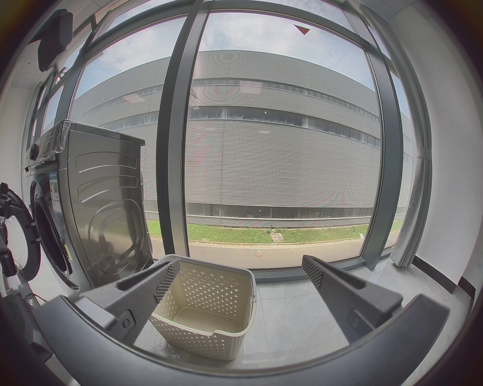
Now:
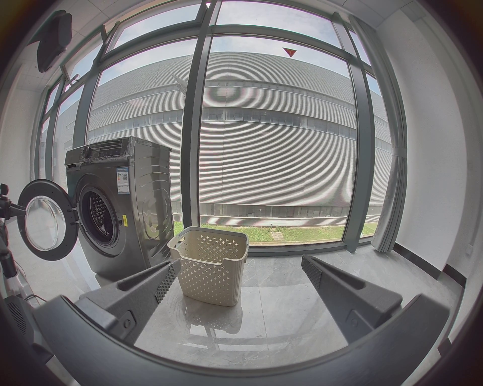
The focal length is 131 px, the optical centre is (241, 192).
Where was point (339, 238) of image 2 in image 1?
[357, 252]
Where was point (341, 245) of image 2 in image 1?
[360, 262]
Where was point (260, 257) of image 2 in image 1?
[266, 285]
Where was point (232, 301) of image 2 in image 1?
[230, 357]
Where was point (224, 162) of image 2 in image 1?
[218, 159]
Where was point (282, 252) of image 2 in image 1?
[293, 276]
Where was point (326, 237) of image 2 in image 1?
[343, 253]
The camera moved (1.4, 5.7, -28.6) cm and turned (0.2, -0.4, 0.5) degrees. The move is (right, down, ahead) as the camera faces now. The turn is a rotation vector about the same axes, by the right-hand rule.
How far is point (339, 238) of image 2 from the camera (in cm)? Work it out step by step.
Match in image 1: (357, 252)
Lens distortion: too large to triangulate
Depth ≈ 113.7 cm
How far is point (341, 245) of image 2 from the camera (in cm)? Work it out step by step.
Match in image 1: (360, 262)
Lens distortion: too large to triangulate
Depth ≈ 106.3 cm
